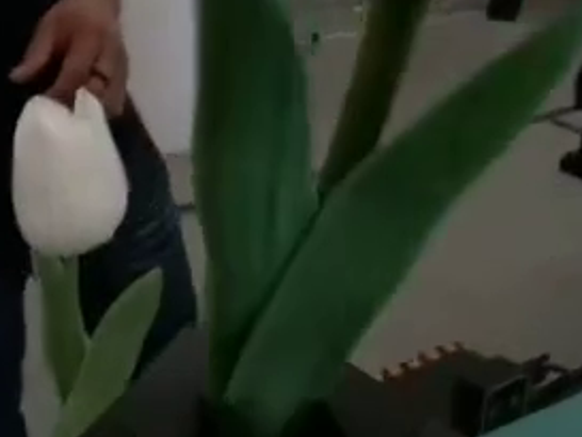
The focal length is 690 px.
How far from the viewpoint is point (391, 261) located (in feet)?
0.271

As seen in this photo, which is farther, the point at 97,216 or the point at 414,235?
the point at 97,216

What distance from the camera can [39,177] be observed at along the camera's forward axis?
18.6 centimetres

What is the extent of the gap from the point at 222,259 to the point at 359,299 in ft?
0.055

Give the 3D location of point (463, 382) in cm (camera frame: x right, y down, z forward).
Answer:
(12.1, 11.9, 52.0)

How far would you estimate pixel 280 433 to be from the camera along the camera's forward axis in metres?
0.085

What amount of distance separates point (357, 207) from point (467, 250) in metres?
2.359

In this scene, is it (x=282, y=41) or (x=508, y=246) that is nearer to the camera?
(x=282, y=41)

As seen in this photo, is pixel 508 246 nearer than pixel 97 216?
No

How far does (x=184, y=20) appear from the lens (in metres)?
2.612

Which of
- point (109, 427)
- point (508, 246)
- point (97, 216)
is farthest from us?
point (508, 246)

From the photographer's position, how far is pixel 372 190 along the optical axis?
3.20 inches

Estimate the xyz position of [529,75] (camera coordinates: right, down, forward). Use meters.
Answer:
(0.026, -0.016, 0.084)

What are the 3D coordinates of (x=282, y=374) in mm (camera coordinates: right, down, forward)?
(-1, 18, 82)

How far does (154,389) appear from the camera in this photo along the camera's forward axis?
0.080m

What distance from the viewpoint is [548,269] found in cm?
228.5

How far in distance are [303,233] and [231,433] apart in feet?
0.086

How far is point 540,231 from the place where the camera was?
8.165 ft

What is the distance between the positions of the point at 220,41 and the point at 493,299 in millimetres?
2161

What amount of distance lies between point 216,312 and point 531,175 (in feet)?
9.532

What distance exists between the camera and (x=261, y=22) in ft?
0.263

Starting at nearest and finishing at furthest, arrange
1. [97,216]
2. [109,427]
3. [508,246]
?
[109,427], [97,216], [508,246]
